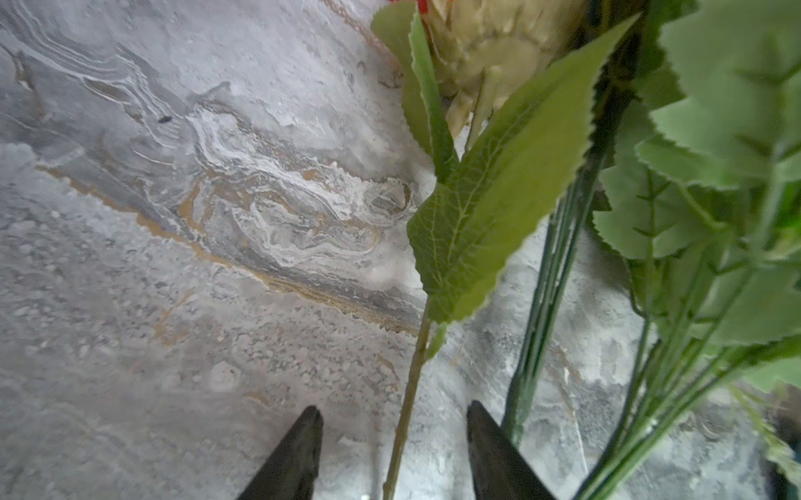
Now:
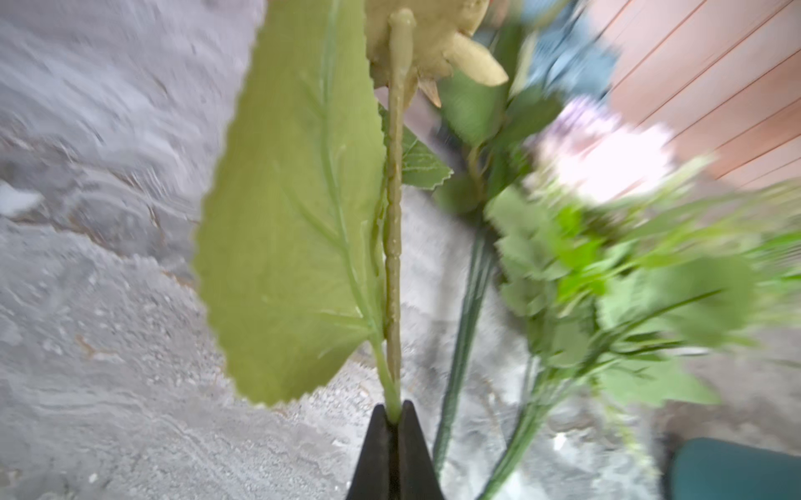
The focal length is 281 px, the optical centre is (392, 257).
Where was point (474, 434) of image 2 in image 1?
[542, 424]
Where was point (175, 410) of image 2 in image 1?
[80, 396]
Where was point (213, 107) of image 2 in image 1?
out of view
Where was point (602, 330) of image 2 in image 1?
out of view
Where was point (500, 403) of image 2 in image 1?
[577, 382]
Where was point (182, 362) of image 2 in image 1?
[87, 320]
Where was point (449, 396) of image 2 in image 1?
[520, 380]
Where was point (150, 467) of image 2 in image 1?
[40, 487]
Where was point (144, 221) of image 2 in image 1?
[2, 80]
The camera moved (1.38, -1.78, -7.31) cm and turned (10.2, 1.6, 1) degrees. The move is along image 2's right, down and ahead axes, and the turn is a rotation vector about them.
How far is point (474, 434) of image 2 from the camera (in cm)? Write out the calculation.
In image 1: (542, 424)
Lens distortion: small, but non-square pixels can throw off triangulation
Depth ~ 19.6 cm
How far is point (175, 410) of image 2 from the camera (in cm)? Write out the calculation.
In image 1: (80, 396)
Lens distortion: small, but non-square pixels can throw off triangulation
Depth ~ 15.4 cm
